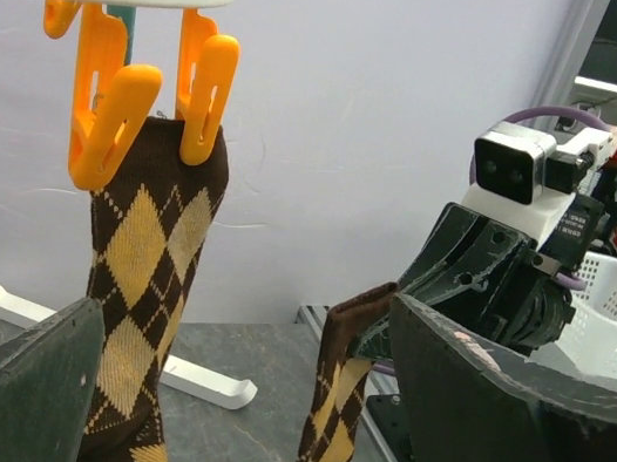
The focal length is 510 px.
1. Are my fingertips within 5 centimetres of the orange clothespin near [210, 48]?
No.
2. Is the gap between the fingertips and the argyle sock near [154, 209] smaller than 20 centimetres?
Yes.
